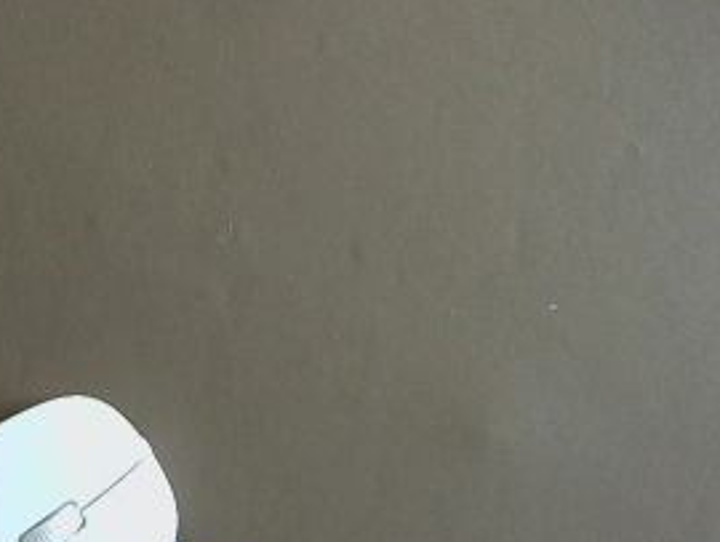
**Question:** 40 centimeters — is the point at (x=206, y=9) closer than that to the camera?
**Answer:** Yes

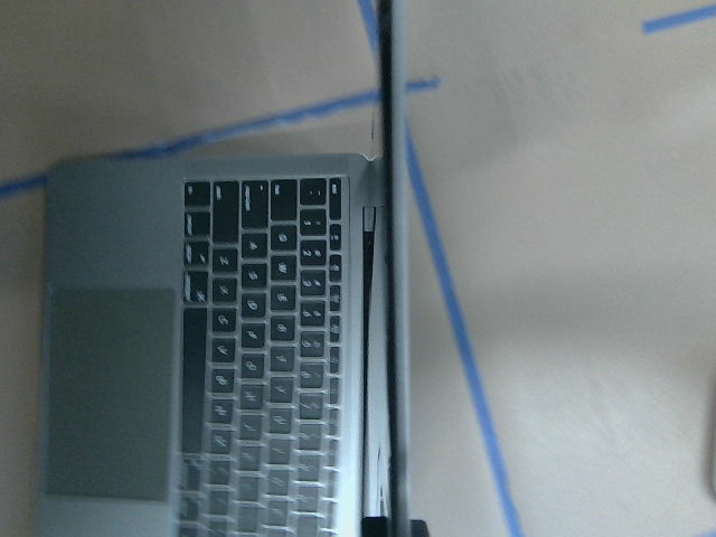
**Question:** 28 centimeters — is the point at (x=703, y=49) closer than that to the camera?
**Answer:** No

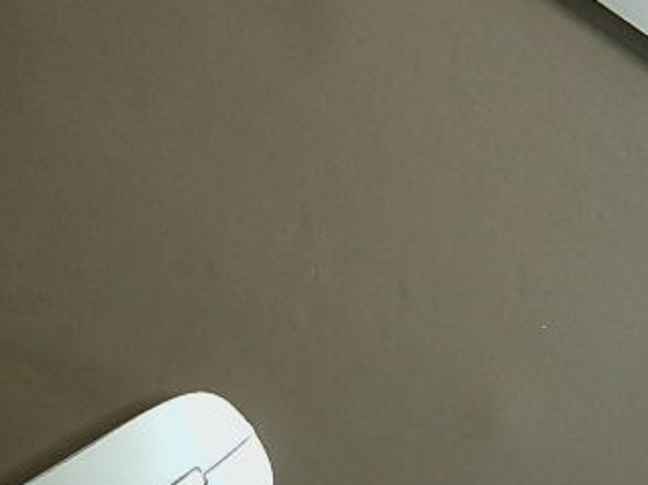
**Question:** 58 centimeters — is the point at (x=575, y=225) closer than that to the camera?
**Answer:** Yes

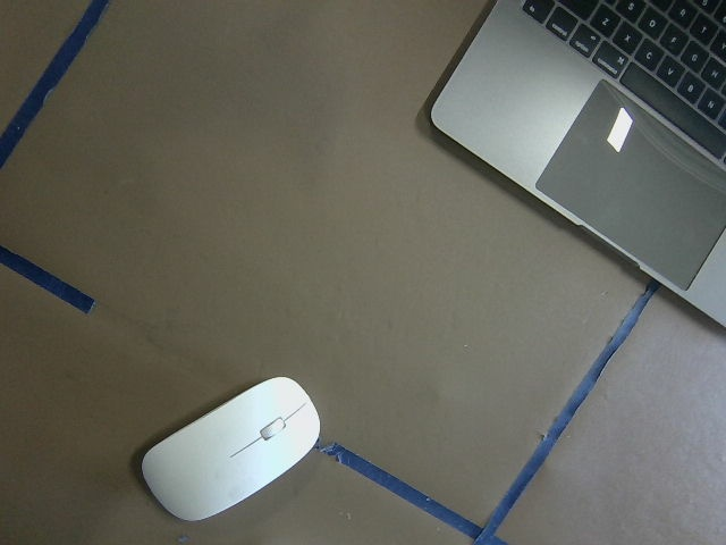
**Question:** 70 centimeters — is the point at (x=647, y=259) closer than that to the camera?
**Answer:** Yes

